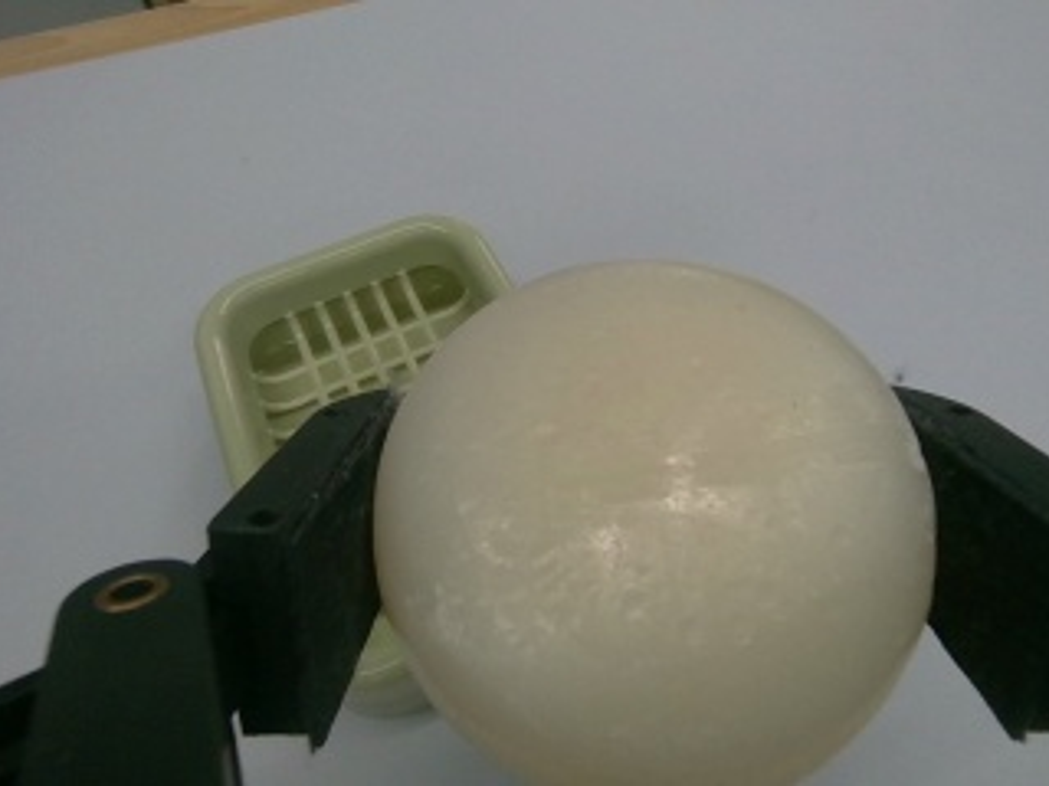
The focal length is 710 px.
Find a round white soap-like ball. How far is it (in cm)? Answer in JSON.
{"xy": [657, 515], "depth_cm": 7.0}
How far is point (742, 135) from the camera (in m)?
0.277
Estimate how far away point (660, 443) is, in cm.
7.3
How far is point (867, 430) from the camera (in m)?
0.076
